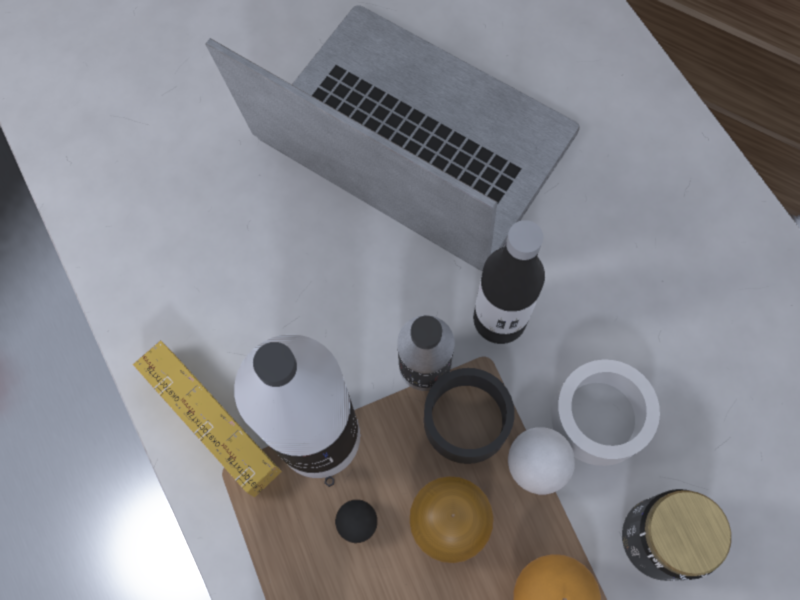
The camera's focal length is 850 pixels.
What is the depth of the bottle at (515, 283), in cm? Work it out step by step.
Actual span ≈ 5.8 cm
Edge pixels: (482, 272), (540, 291)
Span in pixels = √((540 - 482)² + (291 - 272)²) = 61 px
Depth = focal length × actual span / span in pixels = 850 × 5.8 / 61 = 80.8 cm
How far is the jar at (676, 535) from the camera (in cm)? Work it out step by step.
Actual span ≈ 10.7 cm
Edge pixels: (622, 535), (730, 535)
Span in pixels = 730 - 622 = 108 px
Depth = focal length × actual span / span in pixels = 850 × 10.7 / 108 = 84.2 cm
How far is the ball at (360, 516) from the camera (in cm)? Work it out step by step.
Actual span ≈ 4.2 cm
Edge pixels: (341, 536), (371, 506)
Span in pixels = √((371 - 341)² + (536 - 506)²) = 42 px
Depth = focal length × actual span / span in pixels = 850 × 4.2 / 42 = 85.0 cm
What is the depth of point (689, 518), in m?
0.782
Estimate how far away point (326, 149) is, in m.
0.900
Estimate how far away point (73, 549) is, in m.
1.464
